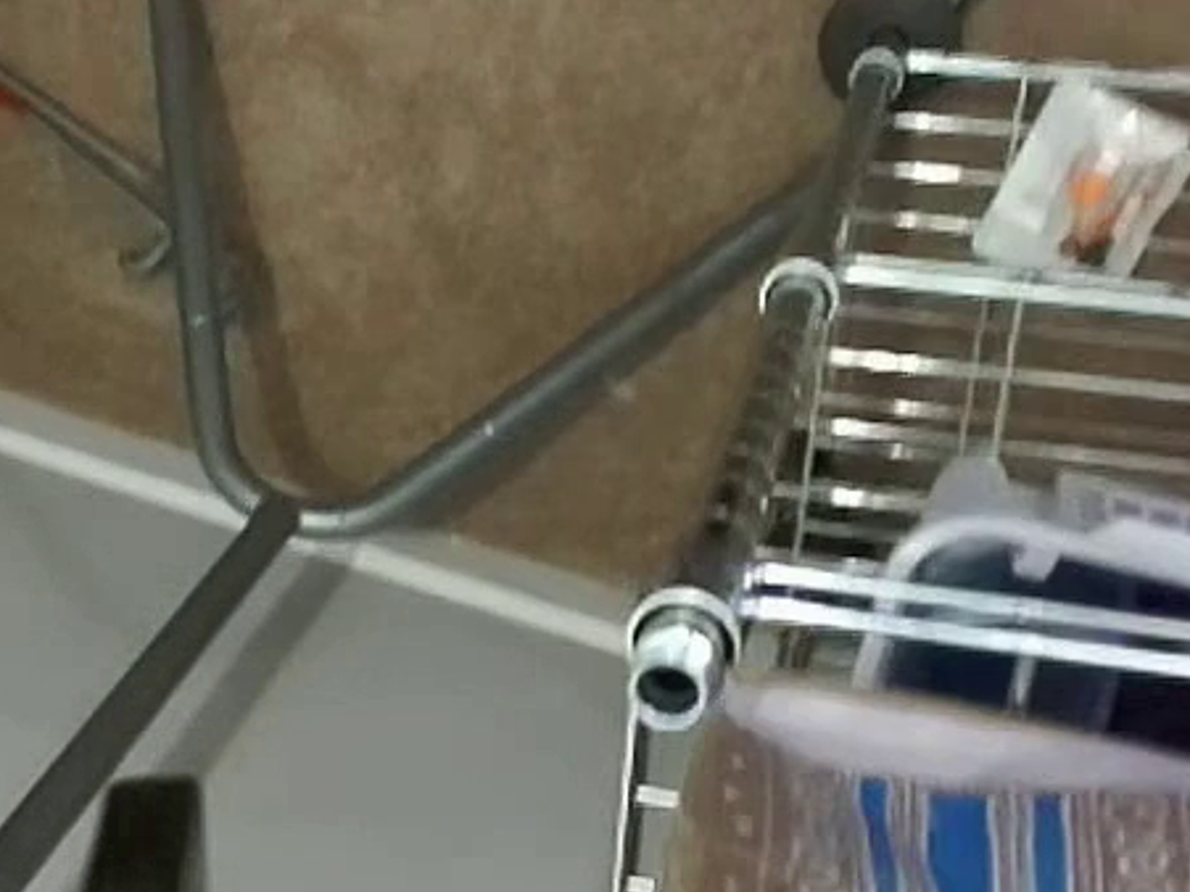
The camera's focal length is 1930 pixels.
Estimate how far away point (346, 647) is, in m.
1.391
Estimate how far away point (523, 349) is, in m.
1.521
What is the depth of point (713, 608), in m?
0.479
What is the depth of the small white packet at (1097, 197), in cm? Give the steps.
Actual span: about 9.2 cm
Edges: (1014, 154), (1154, 227)
Apparent span = sqrt((1154 - 1014)^2 + (227 - 154)^2) = 158 px
Distance = focal length * actual span / apparent span = 1930 * 9.2 / 158 = 112.4 cm
